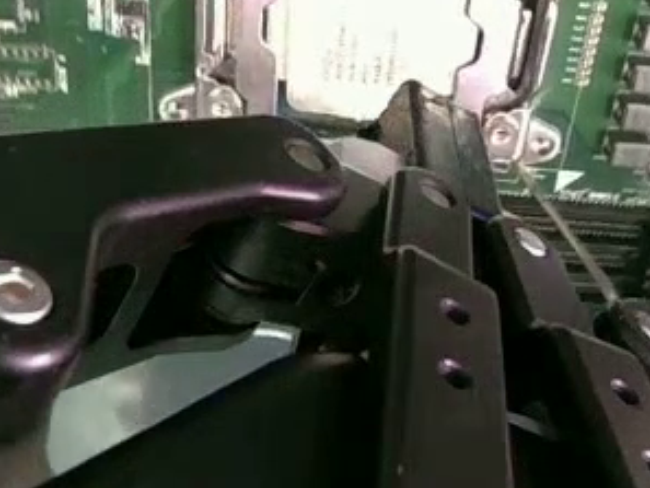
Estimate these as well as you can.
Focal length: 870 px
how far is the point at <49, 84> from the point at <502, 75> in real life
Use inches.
4.5

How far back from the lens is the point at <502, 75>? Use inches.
8.1

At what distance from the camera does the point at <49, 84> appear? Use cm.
22.2

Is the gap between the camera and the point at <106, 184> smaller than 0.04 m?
no

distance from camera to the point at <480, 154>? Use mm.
151

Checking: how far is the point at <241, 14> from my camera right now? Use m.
0.201

